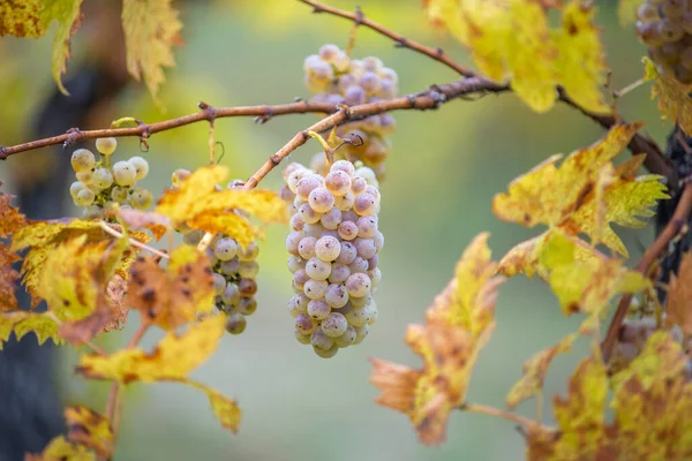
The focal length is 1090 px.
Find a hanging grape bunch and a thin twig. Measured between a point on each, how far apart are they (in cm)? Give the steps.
Hanging grape bunch: at (332, 255), depth ≈ 81.6 cm
Thin twig: at (497, 414), depth ≈ 63.5 cm
Gap in the image plane ≈ 13.2 cm
Depth gap = 81.6 − 63.5 = 18.1 cm
Straight-line distance = √(gap in the image plane² + depth gap²) = √(13.2² + 18.1²) = 22.4 cm
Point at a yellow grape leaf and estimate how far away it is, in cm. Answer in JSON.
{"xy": [444, 347], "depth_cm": 67.4}
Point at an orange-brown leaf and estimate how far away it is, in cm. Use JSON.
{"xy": [172, 288], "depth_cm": 66.8}
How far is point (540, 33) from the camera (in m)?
0.688
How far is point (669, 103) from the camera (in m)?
0.865
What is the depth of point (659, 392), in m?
0.646
